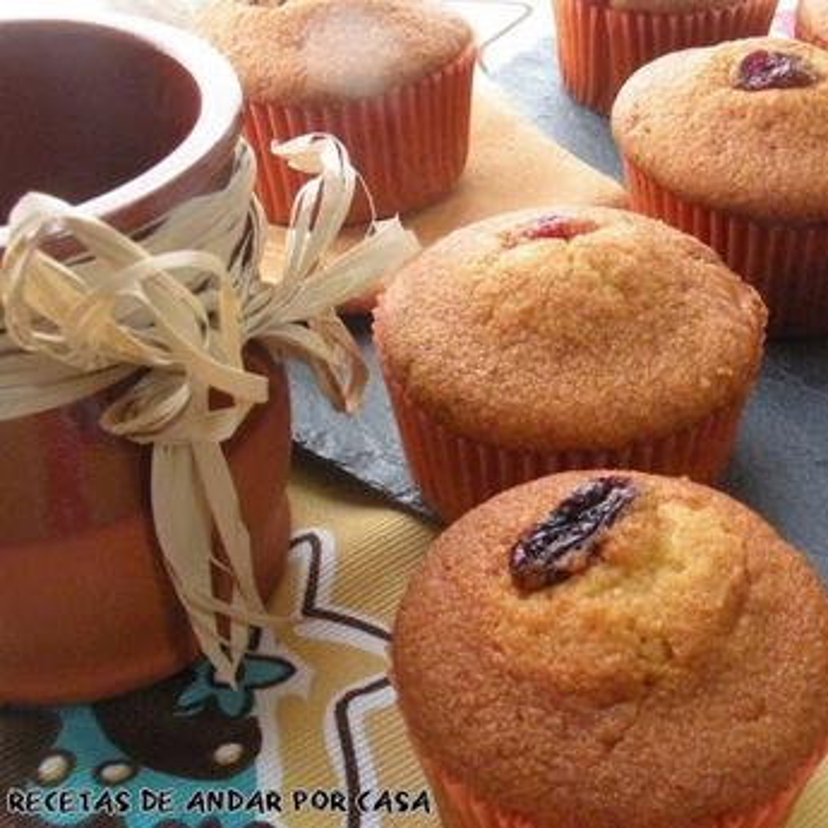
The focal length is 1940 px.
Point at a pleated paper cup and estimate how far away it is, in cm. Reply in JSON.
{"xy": [505, 469], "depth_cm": 34.6}
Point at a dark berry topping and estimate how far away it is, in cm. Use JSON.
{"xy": [570, 534], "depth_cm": 29.7}
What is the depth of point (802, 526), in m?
0.362
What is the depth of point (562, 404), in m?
0.337
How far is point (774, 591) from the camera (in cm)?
29.8
